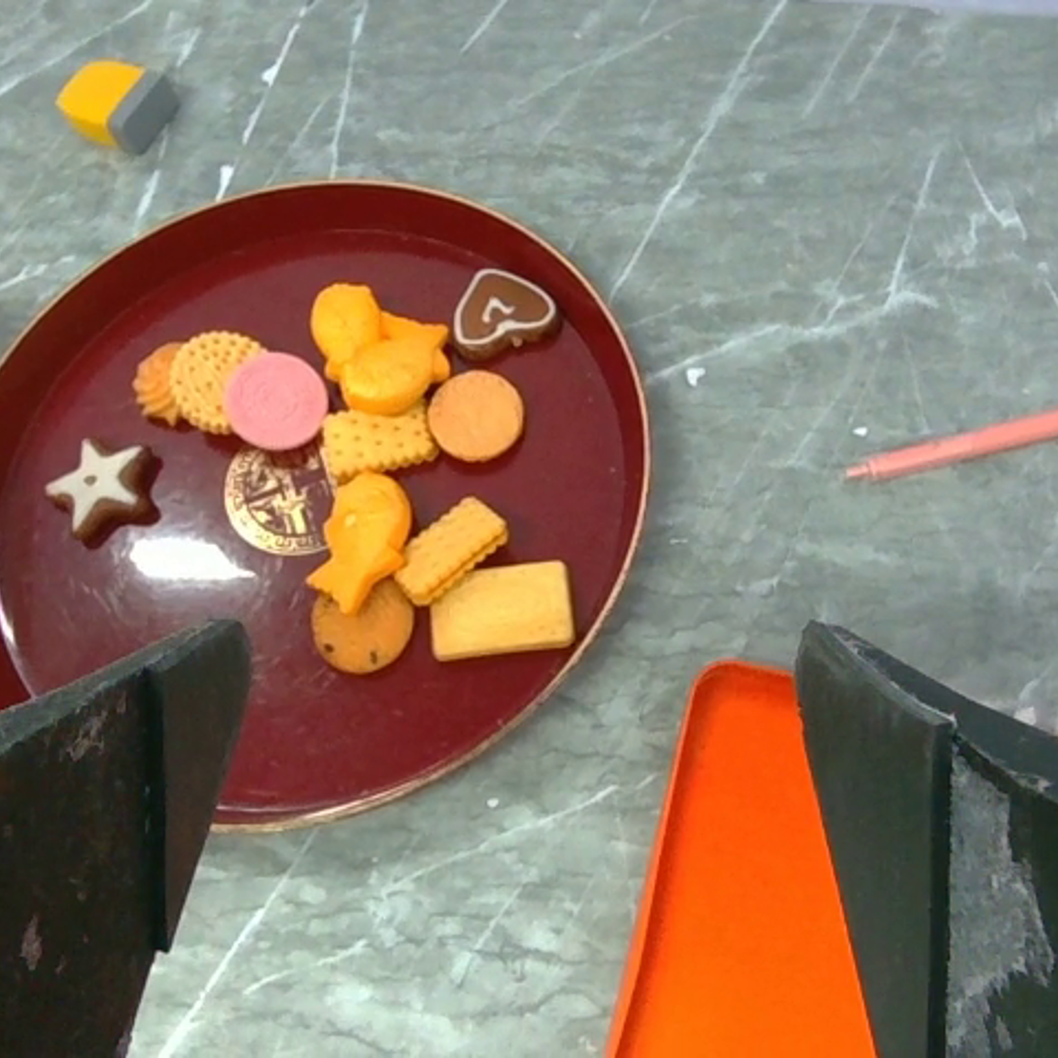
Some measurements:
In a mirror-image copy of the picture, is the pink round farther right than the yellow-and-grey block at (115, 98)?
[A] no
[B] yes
A
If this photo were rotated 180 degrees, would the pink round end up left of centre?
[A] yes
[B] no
B
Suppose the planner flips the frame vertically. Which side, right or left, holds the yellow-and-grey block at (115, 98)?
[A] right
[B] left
B
